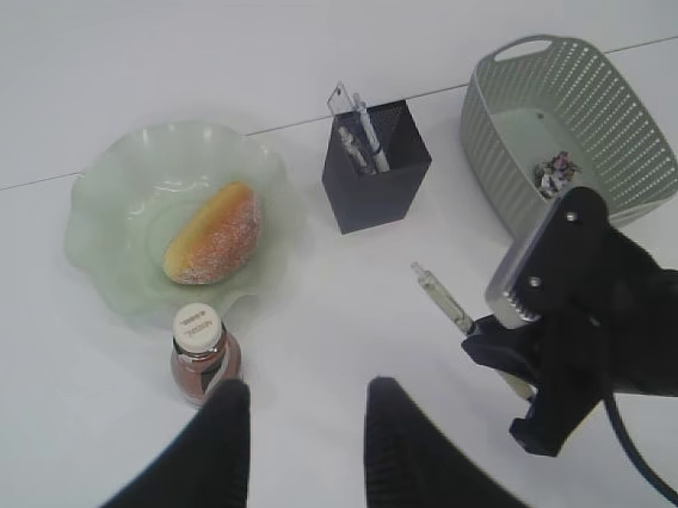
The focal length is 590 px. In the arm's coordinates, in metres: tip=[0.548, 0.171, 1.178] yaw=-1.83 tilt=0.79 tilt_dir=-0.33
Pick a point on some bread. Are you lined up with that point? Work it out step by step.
Bread: at (217, 241)
Spot straight below the gripper: (266, 504)
Gap right in the image ~ -0.051 m
Gap up in the image ~ 0.219 m
Image right, in the arm's axes = (cos(yaw), sin(yaw)) = (cos(-1.83), sin(-1.83)) = (-0.256, -0.967)
Image up, in the arm's axes = (-sin(yaw), cos(yaw)) = (0.967, -0.256)
Move = gap right * image right + gap up * image up = -0.051 * (-0.256, -0.967) + 0.219 * (0.967, -0.256) = (0.225, -0.007) m
Target = tip + move = (0.548, 0.171) + (0.225, -0.007) = (0.773, 0.164) m
Length of the move = sqrt(0.225**2 + (-0.007)**2) = 0.225 m
Lined up (within 0.02 m)? 0.225 >= 0.02, so no
